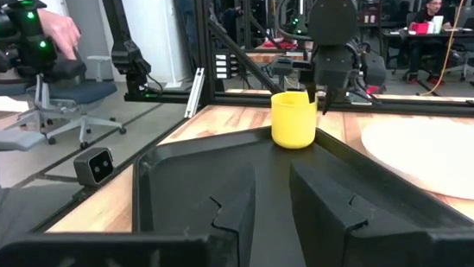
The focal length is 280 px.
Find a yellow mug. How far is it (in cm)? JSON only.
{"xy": [293, 120], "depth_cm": 50.7}
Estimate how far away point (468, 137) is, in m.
0.55
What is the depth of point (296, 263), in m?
0.28
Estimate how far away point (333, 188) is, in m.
0.08
